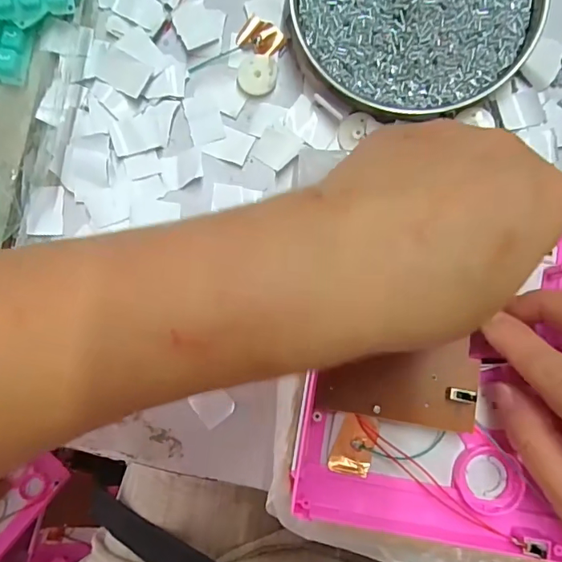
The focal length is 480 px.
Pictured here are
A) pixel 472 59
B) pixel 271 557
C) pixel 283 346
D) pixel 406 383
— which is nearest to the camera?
pixel 283 346

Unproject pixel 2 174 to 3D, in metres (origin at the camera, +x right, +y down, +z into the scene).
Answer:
(-0.164, -0.062, 0.284)

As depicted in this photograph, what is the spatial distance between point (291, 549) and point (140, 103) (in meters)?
0.303

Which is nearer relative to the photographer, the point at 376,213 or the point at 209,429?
the point at 376,213

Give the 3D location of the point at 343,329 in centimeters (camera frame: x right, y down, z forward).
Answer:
(1.7, 1.3, 13.4)

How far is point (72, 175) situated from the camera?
0.284 m

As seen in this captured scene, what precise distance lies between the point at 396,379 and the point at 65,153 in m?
0.224

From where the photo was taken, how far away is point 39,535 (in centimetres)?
61.6

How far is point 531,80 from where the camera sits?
0.907ft

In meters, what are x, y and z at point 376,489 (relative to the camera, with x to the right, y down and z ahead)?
(0.046, 0.101, 0.234)

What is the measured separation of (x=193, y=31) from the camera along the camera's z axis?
0.944 ft

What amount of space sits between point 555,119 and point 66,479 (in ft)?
2.027

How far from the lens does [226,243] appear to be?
137mm

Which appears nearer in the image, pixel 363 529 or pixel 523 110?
pixel 363 529

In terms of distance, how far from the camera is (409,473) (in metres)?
0.234

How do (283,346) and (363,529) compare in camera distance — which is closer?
(283,346)

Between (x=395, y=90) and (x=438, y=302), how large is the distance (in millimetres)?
173

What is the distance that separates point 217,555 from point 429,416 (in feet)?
0.622

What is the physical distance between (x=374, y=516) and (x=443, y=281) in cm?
14.6

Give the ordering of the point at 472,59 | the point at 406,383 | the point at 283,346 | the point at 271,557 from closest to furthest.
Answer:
the point at 283,346, the point at 406,383, the point at 472,59, the point at 271,557

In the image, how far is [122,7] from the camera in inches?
11.33

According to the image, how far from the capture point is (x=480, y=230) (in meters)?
0.146

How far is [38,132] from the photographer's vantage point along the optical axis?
0.288m
